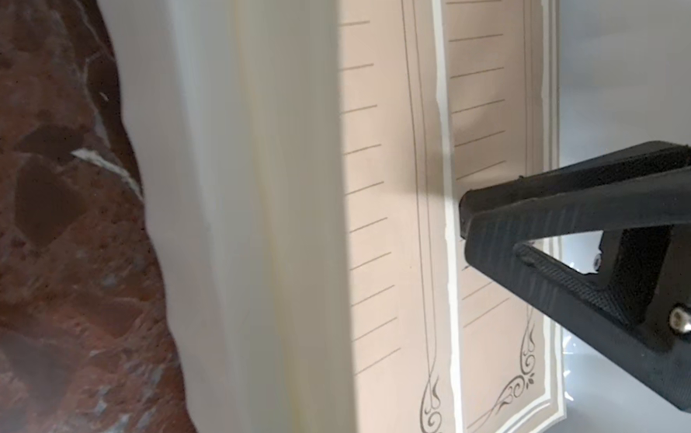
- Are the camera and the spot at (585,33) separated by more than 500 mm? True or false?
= false
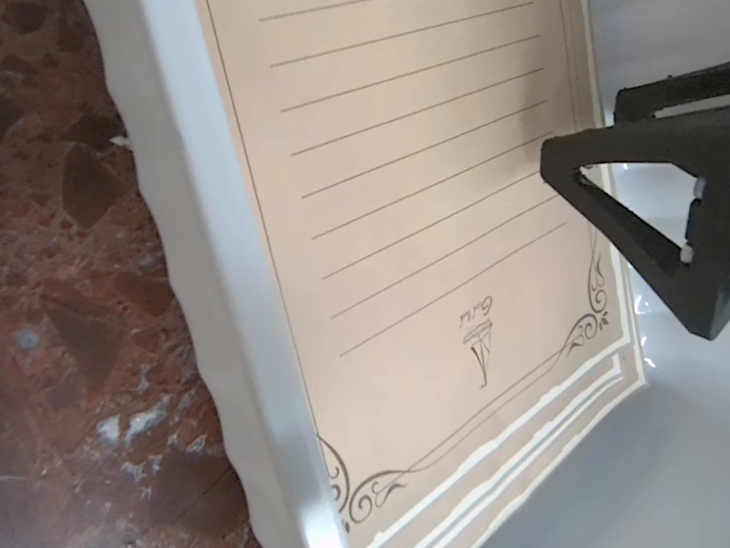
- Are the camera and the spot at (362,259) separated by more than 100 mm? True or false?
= true
